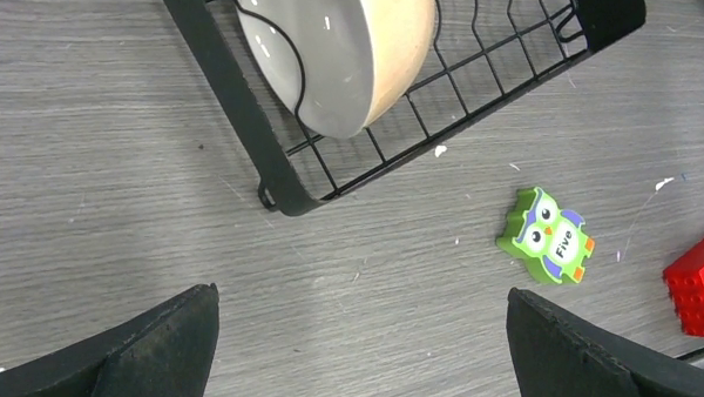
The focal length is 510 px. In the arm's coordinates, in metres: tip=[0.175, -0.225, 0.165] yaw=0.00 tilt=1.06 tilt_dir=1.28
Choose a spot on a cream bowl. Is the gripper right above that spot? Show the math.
Cream bowl: pixel (350, 4)
Spot straight below the gripper: (241, 303)
Offset right in the picture ≈ 0.010 m
Offset up in the picture ≈ 0.114 m
Picture right, in the arm's axes = (cos(yaw), sin(yaw)) = (cos(0.00), sin(0.00)) = (1.000, 0.000)
Picture up, in the arm's axes = (-sin(yaw), cos(yaw)) = (0.000, 1.000)
Move = offset right · picture right + offset up · picture up = 0.010 · (1.000, 0.000) + 0.114 · (0.000, 1.000) = (0.010, 0.114) m
New position = tip + move = (0.175, -0.225) + (0.010, 0.114) = (0.185, -0.111) m
Length of the move = √(0.010² + 0.114²) = 0.114 m
Lined up (within 0.02 m)? 0.114 ≥ 0.02, so no
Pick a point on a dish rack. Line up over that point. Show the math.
Dish rack: pixel (536, 12)
Spot straight below the gripper: (241, 303)
Offset right in the picture ≈ 0.202 m
Offset up in the picture ≈ 0.213 m
Picture right, in the arm's axes = (cos(yaw), sin(yaw)) = (cos(0.00), sin(0.00)) = (1.000, 0.000)
Picture up, in the arm's axes = (-sin(yaw), cos(yaw)) = (0.000, 1.000)
Move = offset right · picture right + offset up · picture up = 0.202 · (1.000, 0.000) + 0.213 · (0.000, 1.000) = (0.202, 0.213) m
New position = tip + move = (0.175, -0.225) + (0.202, 0.213) = (0.377, -0.012) m
Length of the move = √(0.202² + 0.213²) = 0.294 m
Lined up to begin with (within 0.02 m)? 0.294 ≥ 0.02, so no
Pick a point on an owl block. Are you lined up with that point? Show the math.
Owl block: pixel (543, 239)
Spot straight below the gripper: (241, 303)
Offset right in the picture ≈ 0.204 m
Offset up in the picture ≈ 0.045 m
Picture right, in the arm's axes = (cos(yaw), sin(yaw)) = (cos(0.00), sin(0.00)) = (1.000, 0.000)
Picture up, in the arm's axes = (-sin(yaw), cos(yaw)) = (0.000, 1.000)
Move = offset right · picture right + offset up · picture up = 0.204 · (1.000, 0.000) + 0.045 · (0.000, 1.000) = (0.204, 0.045) m
New position = tip + move = (0.175, -0.225) + (0.204, 0.045) = (0.379, -0.180) m
Length of the move = √(0.204² + 0.045²) = 0.209 m
Lined up (within 0.02 m)? 0.209 ≥ 0.02, so no
